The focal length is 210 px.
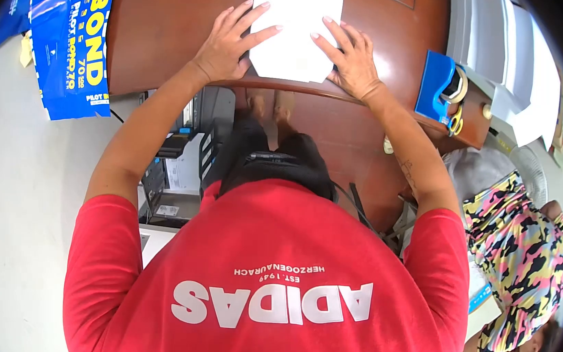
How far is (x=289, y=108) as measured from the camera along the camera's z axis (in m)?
1.16

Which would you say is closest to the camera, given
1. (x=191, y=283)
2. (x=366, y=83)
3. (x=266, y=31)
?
(x=191, y=283)

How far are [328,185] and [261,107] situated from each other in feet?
2.51

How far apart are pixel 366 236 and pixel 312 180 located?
0.574 ft

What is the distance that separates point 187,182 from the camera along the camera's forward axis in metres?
0.89

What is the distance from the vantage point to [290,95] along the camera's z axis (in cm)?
111.4

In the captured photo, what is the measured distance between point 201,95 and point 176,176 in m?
0.38

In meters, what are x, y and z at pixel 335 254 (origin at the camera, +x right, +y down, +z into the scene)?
(0.060, 0.083, 0.210)

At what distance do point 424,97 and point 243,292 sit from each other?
501 mm

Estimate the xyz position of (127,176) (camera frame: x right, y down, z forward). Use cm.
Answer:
(-19.4, -0.4, 21.5)

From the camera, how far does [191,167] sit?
2.848ft

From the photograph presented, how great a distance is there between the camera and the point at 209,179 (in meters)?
0.51

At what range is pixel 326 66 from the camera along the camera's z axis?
325 mm

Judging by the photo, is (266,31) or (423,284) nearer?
(423,284)

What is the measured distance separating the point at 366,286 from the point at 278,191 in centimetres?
18.4

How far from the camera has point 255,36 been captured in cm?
27.8

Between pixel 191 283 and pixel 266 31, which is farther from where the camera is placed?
pixel 266 31

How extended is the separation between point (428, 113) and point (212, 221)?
473 mm

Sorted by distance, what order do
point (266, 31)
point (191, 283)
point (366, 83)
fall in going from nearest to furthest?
point (191, 283), point (266, 31), point (366, 83)

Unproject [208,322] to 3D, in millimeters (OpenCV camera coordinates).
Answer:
(-60, 121, 136)

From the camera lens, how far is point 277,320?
13.9 cm

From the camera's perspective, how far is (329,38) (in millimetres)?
300
